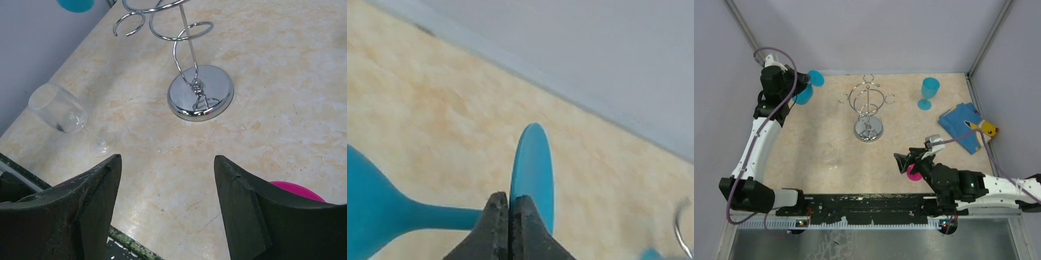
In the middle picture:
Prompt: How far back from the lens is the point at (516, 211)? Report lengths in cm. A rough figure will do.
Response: Around 13 centimeters

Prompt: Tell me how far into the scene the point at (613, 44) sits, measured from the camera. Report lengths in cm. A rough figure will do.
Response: Around 62 centimeters

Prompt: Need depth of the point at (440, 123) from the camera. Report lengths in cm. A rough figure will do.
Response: Around 55 centimeters

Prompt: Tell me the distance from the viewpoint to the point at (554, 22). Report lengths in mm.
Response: Around 590 millimeters

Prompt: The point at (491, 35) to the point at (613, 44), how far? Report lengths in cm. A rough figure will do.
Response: Around 16 centimeters

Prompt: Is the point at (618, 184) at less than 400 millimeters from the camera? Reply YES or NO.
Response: NO

